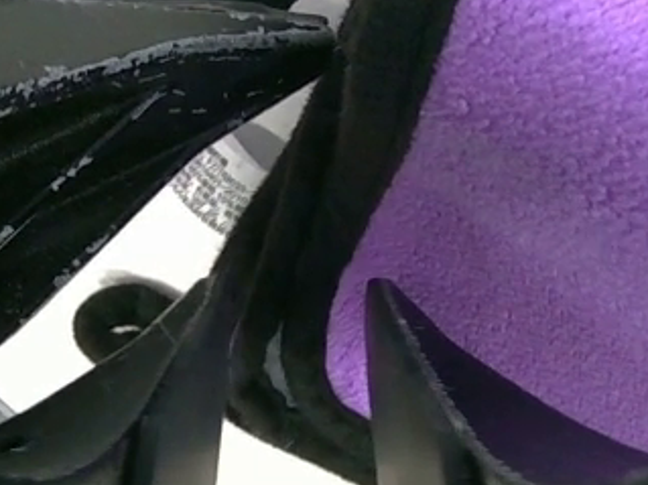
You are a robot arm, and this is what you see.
the surface at (139, 388)-to-surface at (120, 165) depth gap ... 3.2 cm.
the surface at (328, 260)-to-surface at (222, 201) depth gap ... 3.2 cm.
the surface at (646, 145)-to-surface at (234, 301) depth gap ... 6.9 cm.
